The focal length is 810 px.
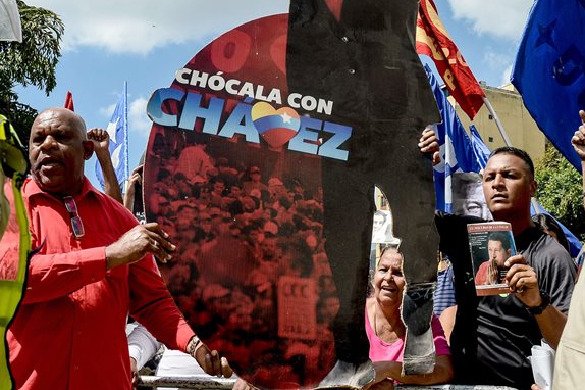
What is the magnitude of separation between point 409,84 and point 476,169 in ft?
10.3

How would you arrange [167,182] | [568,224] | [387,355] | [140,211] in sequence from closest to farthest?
[167,182] → [387,355] → [140,211] → [568,224]

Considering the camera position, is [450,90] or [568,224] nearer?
[450,90]

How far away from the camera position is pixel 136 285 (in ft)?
11.8

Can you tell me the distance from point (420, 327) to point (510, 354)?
2.10 feet

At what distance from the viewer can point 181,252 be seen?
328cm

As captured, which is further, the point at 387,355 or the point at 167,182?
the point at 387,355

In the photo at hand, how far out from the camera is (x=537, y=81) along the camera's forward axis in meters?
5.41

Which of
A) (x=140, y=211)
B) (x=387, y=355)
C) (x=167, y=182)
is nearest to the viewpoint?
(x=167, y=182)

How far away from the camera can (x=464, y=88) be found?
5791mm

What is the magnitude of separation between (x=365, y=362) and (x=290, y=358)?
12.4 inches

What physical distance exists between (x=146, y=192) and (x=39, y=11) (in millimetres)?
17299

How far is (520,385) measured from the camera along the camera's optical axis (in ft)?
12.6

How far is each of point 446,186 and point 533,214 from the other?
0.75 meters

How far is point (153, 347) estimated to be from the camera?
4435 millimetres

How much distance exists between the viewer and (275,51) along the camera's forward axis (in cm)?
343

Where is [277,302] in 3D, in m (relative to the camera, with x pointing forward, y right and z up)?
(3.35, -0.06, -0.44)

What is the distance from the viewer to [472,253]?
3.27m

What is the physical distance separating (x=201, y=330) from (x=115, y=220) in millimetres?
735

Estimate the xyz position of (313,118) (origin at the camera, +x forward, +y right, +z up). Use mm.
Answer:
(3429, 89, 324)

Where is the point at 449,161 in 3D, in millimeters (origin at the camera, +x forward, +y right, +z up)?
(5873, 1148, 243)

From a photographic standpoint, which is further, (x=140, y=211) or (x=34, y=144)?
(x=140, y=211)

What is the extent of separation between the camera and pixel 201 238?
3.31 metres
